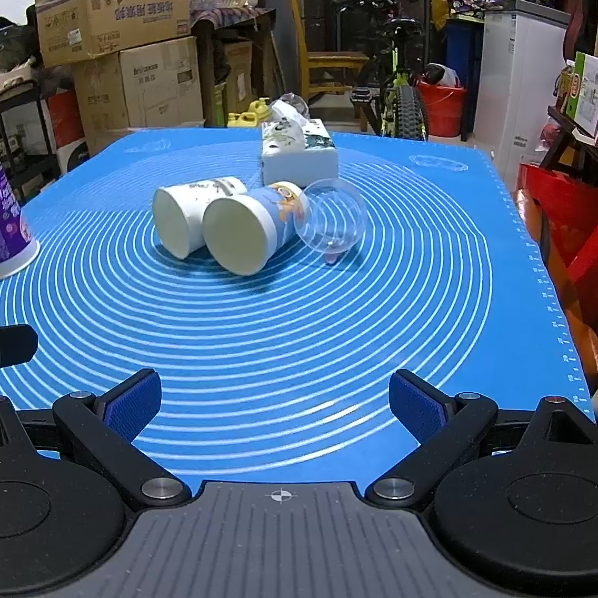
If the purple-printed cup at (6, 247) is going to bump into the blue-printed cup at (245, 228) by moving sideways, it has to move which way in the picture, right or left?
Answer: Right
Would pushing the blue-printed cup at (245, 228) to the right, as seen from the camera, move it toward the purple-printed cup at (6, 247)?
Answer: No
